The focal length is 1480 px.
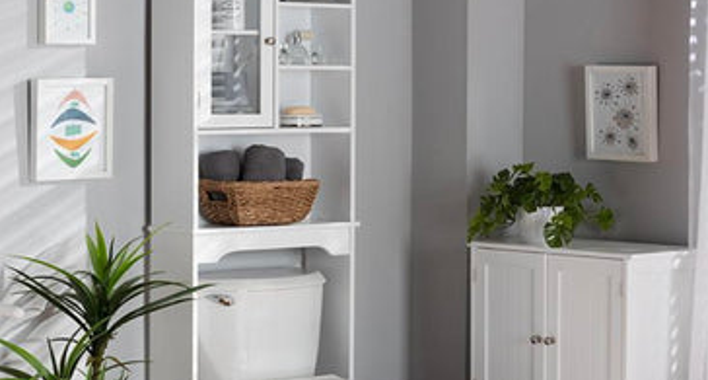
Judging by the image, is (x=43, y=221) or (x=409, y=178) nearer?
(x=43, y=221)

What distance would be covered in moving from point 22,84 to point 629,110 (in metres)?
1.90

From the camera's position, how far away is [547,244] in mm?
4598

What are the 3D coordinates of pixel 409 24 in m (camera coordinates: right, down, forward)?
(0.19, -0.57, 5.18)

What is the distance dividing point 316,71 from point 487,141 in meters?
0.65

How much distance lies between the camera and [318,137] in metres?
4.97

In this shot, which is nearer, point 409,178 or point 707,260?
point 707,260

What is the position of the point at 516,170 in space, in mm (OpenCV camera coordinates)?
(518, -62, 4785)

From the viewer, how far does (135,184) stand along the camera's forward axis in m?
4.52

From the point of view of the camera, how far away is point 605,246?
4.65m

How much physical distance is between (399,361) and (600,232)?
85 cm

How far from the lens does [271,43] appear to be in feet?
14.9

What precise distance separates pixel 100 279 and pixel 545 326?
4.54 feet

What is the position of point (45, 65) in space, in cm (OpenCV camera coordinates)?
(-90, -36, 430)

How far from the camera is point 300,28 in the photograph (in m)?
4.87

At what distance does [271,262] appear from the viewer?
4898 mm

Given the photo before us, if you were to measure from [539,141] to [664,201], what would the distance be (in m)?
0.56

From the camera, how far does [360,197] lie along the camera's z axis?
16.7 feet

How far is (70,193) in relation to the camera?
438 centimetres

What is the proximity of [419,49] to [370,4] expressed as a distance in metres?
0.23
